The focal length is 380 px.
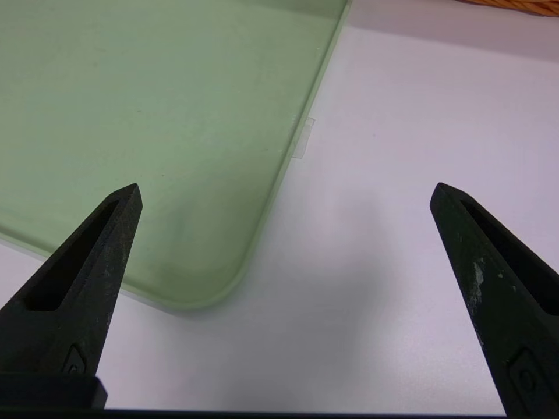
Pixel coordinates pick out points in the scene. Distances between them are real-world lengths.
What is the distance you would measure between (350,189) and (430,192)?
1.75 inches

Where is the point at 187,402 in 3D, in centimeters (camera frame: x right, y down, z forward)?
(-4.6, 9.6, 18.3)

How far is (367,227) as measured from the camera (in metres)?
0.215

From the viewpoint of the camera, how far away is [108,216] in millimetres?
96

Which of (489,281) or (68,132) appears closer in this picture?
(489,281)

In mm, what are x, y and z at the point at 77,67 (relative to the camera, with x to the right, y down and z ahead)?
(-151, -106, 270)

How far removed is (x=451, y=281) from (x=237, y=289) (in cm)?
11.2

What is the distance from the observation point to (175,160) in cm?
23.6

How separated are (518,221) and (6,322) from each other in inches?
9.15

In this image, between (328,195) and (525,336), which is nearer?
(525,336)

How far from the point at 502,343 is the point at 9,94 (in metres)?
0.327

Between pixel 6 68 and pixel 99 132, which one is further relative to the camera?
pixel 6 68

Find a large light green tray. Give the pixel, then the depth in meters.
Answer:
(109, 88), 0.262 meters

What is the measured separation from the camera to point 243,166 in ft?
0.761

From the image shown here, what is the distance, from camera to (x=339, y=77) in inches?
10.11

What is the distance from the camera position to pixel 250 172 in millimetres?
230

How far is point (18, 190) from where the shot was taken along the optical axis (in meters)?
0.233

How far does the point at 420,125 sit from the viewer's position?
239mm
